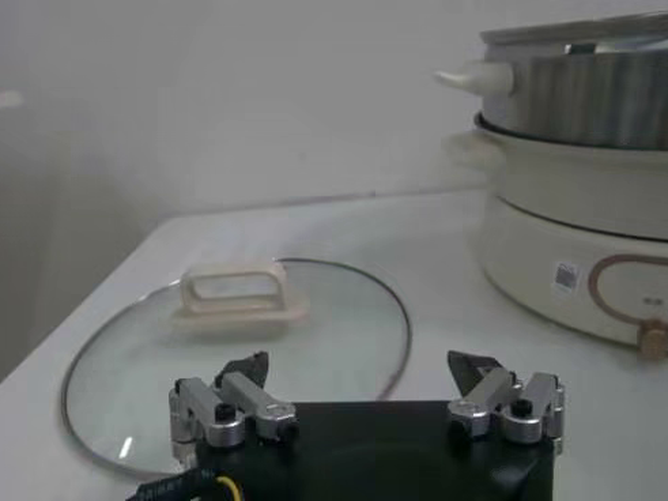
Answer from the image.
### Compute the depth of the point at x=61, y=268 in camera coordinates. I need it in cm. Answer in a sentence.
The camera's distance to the point at x=61, y=268 comes out to 75.5 cm.

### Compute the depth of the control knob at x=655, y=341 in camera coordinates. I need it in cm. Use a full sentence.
The z-distance from the camera to the control knob at x=655, y=341 is 28.9 cm.

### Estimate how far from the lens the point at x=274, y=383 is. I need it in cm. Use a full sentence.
From the viewpoint of this photo, the point at x=274, y=383 is 33.1 cm away.

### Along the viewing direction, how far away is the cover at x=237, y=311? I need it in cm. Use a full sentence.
The z-distance from the camera to the cover at x=237, y=311 is 37.1 cm.

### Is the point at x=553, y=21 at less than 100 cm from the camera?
yes

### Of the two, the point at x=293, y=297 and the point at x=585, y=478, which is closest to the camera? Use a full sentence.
Between the point at x=585, y=478 and the point at x=293, y=297, the nearer to the camera turns out to be the point at x=585, y=478.

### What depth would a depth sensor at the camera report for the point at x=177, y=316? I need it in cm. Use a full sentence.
The point at x=177, y=316 has a depth from the camera of 38.1 cm.

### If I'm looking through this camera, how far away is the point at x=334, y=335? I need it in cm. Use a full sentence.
Seen from the camera, the point at x=334, y=335 lies at a depth of 37.7 cm.

